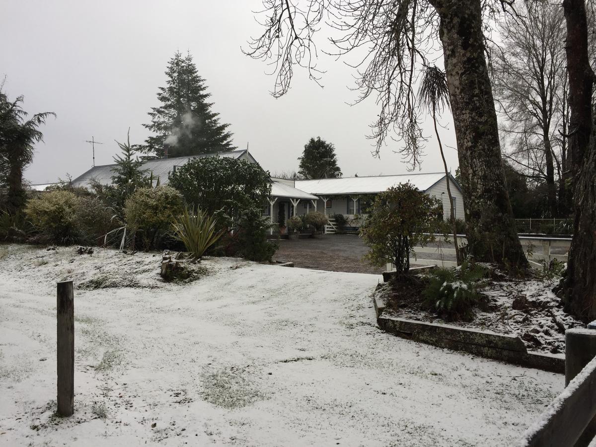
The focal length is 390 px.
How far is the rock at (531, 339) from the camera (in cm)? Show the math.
Edge pixels: (523, 334), (542, 344)
Actual size ≈ 22.2 cm
Apparent size = √((542 − 523)² + (344 − 334)²) = 21 px
Distance from the camera = focal length × actual size ÷ apparent size = 390 × 22.2 ÷ 21 = 412.3 cm
